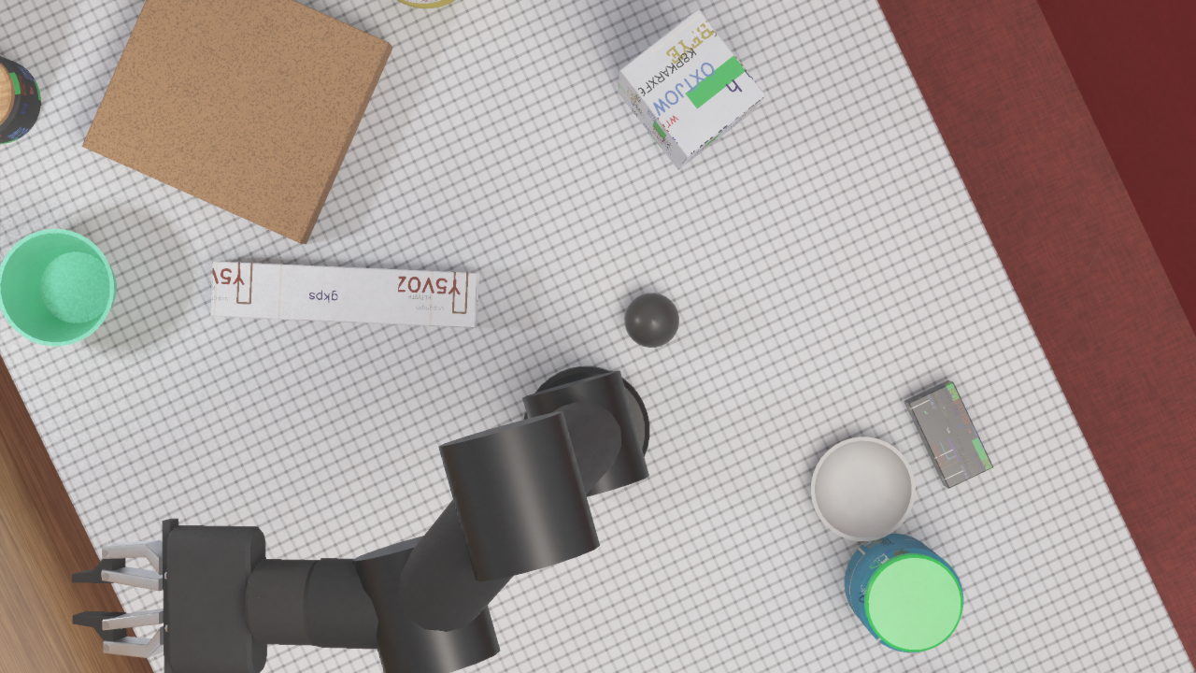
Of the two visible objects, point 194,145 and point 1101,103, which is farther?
point 1101,103

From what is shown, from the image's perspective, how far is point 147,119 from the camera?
1.97 metres

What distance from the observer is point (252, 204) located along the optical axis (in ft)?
6.48

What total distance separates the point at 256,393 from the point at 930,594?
547mm

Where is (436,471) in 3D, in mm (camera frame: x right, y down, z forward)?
(-126, 106, 2021)

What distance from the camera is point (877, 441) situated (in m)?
1.99

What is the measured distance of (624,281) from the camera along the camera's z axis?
201.8 cm

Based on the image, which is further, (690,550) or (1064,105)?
(1064,105)

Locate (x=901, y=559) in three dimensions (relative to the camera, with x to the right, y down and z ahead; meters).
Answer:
(0.222, 0.163, 1.884)

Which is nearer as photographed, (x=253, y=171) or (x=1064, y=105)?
(x=253, y=171)

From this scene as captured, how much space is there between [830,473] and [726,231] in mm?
206

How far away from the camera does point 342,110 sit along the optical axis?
197.3cm

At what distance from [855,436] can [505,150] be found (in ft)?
1.16

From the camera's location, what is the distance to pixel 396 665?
161.3 cm

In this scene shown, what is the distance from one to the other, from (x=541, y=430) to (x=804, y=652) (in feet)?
2.02

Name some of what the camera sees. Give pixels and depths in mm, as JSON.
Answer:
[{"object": "box", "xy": [345, 294], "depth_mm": 1984}]

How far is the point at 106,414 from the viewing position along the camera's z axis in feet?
6.63

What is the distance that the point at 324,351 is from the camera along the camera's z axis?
2.02 meters
